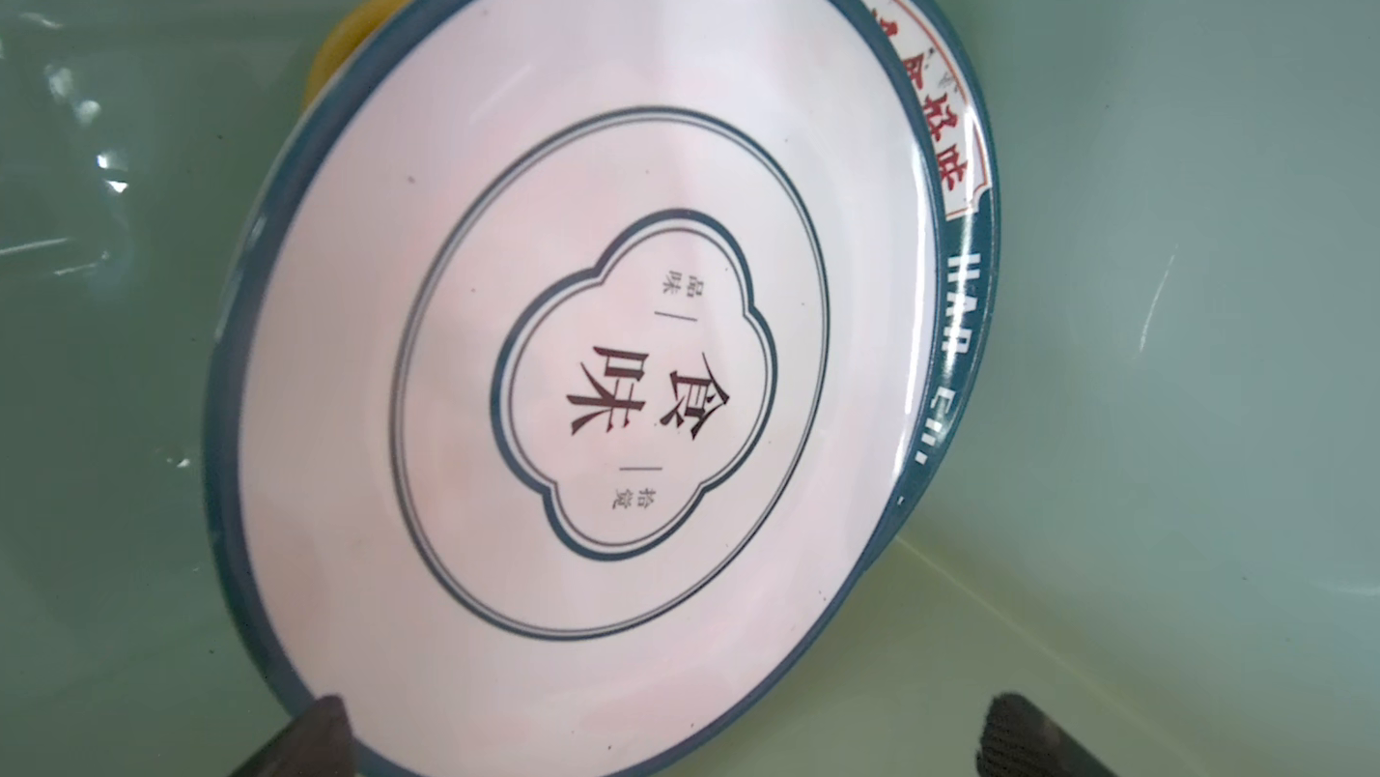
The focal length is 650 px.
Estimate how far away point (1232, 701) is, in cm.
17.4
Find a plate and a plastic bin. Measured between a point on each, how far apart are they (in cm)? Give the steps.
Plate: at (584, 345), depth ~ 13.7 cm
Plastic bin: at (1260, 533), depth ~ 17.1 cm
Offset across the image ~ 18.0 cm
Depth offset = 17.1 - 13.7 = 3.4 cm
Distance = sqrt(offset across the image**2 + depth offset**2) = sqrt(18.0**2 + 3.4**2) = 18.3 cm
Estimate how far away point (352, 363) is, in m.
0.11
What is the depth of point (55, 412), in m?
0.12
